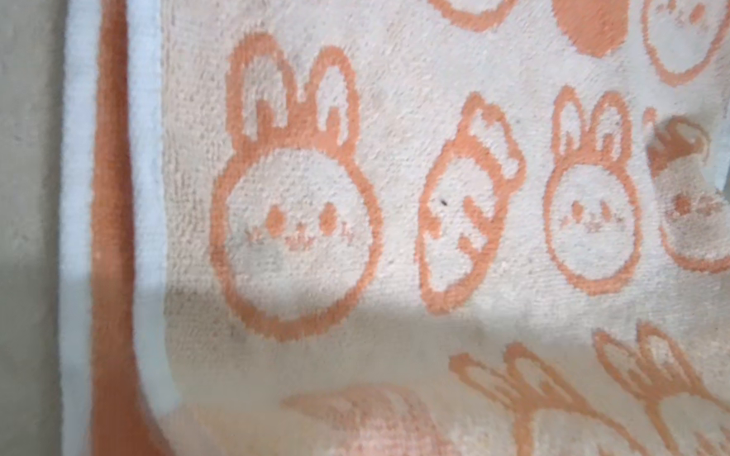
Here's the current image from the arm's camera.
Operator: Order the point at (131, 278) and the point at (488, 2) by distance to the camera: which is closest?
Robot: The point at (131, 278).
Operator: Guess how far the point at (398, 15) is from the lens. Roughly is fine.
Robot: Approximately 0.16 m.
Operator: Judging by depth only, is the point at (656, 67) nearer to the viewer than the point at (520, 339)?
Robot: Nope.
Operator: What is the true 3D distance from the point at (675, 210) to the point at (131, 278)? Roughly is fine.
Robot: Approximately 0.21 m.
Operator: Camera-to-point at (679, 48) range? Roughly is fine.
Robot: Approximately 0.24 m.
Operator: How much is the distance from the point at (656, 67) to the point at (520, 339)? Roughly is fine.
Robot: Approximately 0.12 m.
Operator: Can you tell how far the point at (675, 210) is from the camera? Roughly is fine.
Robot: Approximately 0.24 m.
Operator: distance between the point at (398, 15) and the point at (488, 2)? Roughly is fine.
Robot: Approximately 0.04 m.
